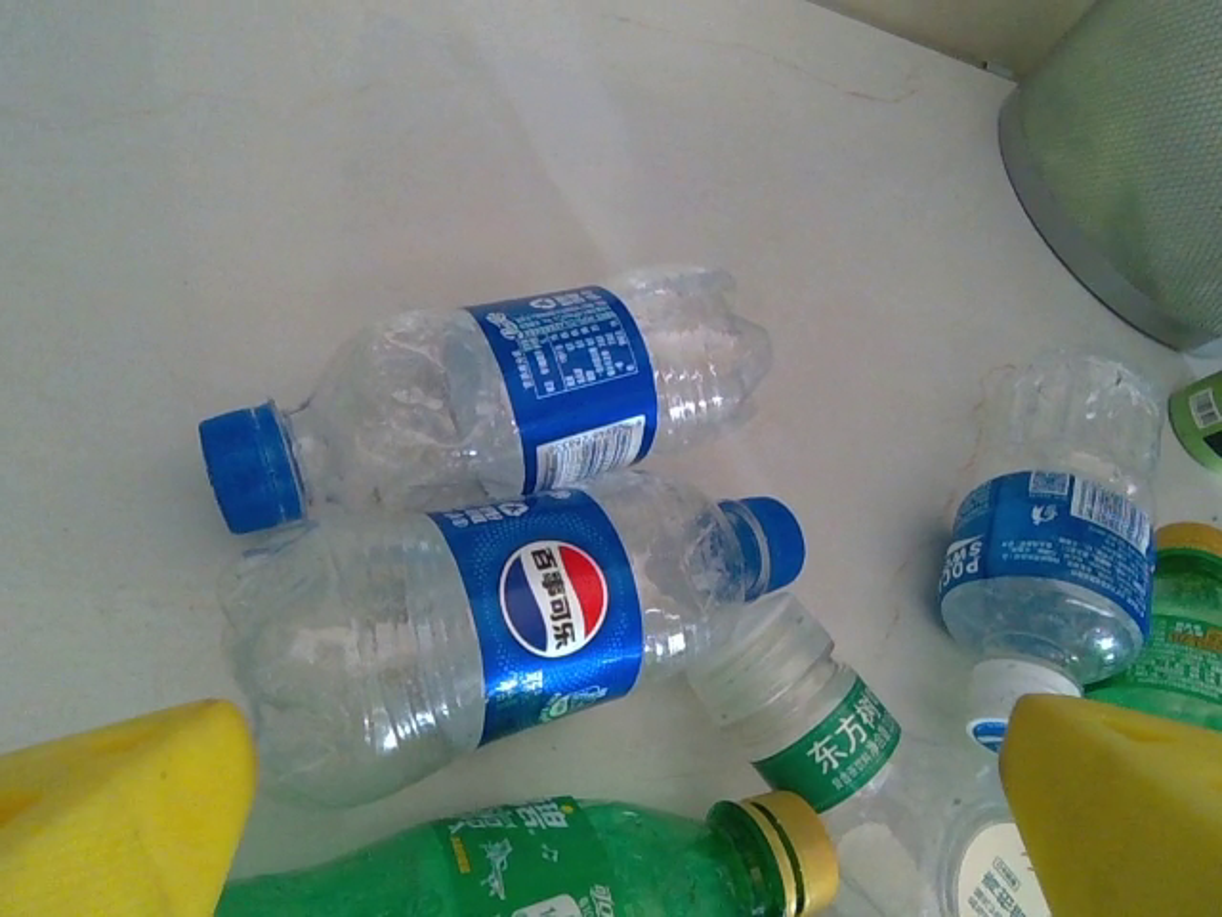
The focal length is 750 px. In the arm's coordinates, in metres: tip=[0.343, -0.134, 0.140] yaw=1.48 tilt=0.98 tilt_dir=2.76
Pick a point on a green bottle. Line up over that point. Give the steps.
Green bottle: at (554, 860)
Spot straight below the gripper: (436, 790)
Gap right in the picture ≈ 0.015 m
Gap up in the picture ≈ -0.016 m
Picture right, in the arm's axes = (cos(yaw), sin(yaw)) = (cos(1.48), sin(1.48)) = (0.091, 0.996)
Picture up, in the arm's axes = (-sin(yaw), cos(yaw)) = (-0.996, 0.091)
Move = gap right × picture right + gap up × picture up = 0.015 × (0.091, 0.996) + (-0.016) × (-0.996, 0.091) = (0.017, 0.013) m
New position = tip + move = (0.343, -0.134) + (0.017, 0.013) = (0.360, -0.121) m
Length of the move = √(0.017² + 0.013²) = 0.021 m
Lined up to begin with (within 0.02 m)? 0.021 ≥ 0.02, so no
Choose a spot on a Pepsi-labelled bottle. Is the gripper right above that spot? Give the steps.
Pepsi-labelled bottle: at (497, 621)
Spot straight below the gripper: (436, 790)
Gap right in the picture ≈ -0.001 m
Gap up in the picture ≈ 0.031 m
Picture right, in the arm's axes = (cos(yaw), sin(yaw)) = (cos(1.48), sin(1.48)) = (0.091, 0.996)
Picture up, in the arm's axes = (-sin(yaw), cos(yaw)) = (-0.996, 0.091)
Move = gap right × picture right + gap up × picture up = -0.001 × (0.091, 0.996) + 0.031 × (-0.996, 0.091) = (-0.031, 0.002) m
New position = tip + move = (0.343, -0.134) + (-0.031, 0.002) = (0.312, -0.132) m
Length of the move = √((-0.031)² + 0.002²) = 0.031 m
Lined up (within 0.02 m)? 0.031 ≥ 0.02, so no
